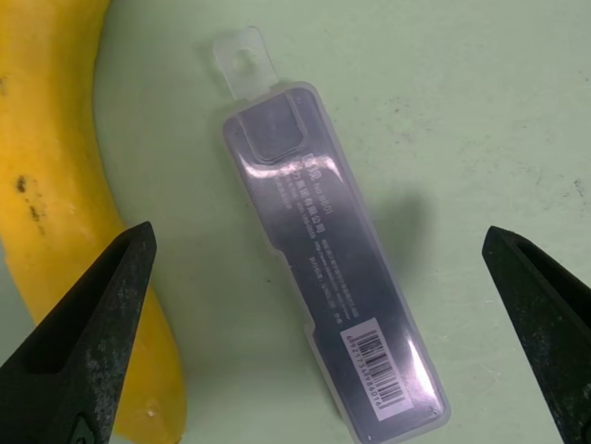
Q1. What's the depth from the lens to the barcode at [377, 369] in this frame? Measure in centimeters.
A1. 15.0 cm

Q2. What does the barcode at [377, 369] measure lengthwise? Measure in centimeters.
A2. 3.3 cm

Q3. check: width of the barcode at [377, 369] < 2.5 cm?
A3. Yep

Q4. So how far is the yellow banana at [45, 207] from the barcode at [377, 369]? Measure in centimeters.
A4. 11.6 cm

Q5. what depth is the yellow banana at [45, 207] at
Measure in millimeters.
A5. 128 mm

